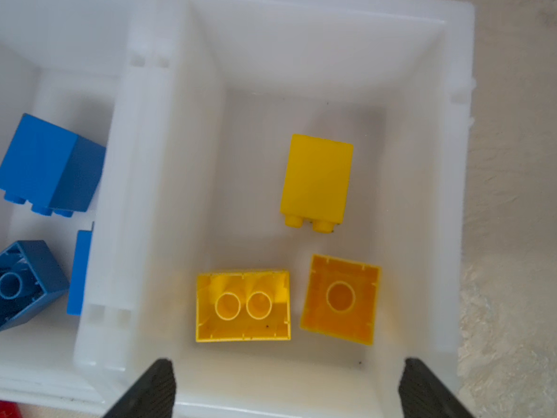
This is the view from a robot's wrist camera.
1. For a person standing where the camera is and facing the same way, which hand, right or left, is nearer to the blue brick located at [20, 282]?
left
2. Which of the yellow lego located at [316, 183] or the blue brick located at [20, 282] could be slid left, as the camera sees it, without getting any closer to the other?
the blue brick
